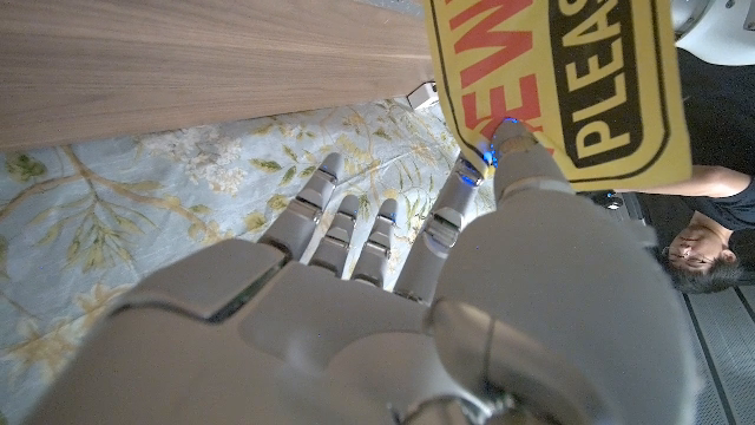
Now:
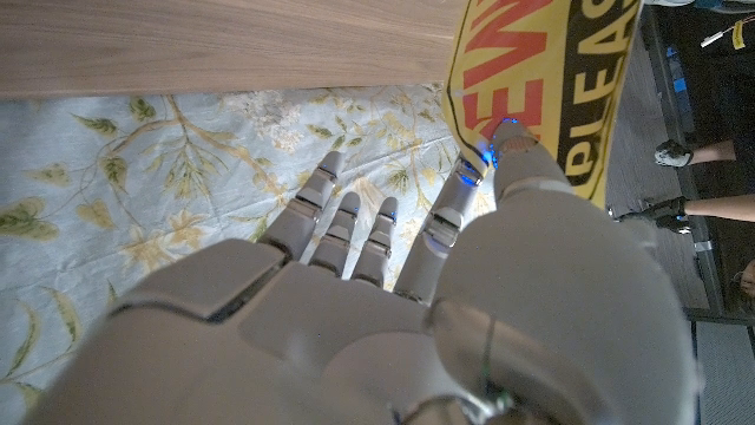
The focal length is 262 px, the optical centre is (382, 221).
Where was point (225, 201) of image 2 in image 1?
[155, 263]
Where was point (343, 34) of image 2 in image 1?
[281, 61]
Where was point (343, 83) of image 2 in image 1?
[289, 109]
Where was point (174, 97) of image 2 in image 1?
[72, 147]
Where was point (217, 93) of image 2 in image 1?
[133, 136]
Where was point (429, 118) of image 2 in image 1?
[386, 136]
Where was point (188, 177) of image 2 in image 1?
[100, 243]
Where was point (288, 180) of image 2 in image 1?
[233, 225]
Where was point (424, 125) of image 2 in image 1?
[380, 144]
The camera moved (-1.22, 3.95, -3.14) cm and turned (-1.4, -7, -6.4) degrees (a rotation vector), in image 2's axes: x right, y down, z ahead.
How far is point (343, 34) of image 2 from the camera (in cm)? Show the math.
In image 1: (281, 61)
Lens distortion: small, but non-square pixels can throw off triangulation
Estimated depth ~ 39.9 cm
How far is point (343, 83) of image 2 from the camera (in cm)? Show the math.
In image 1: (289, 109)
Lens distortion: small, but non-square pixels can throw off triangulation
Estimated depth ~ 54.7 cm
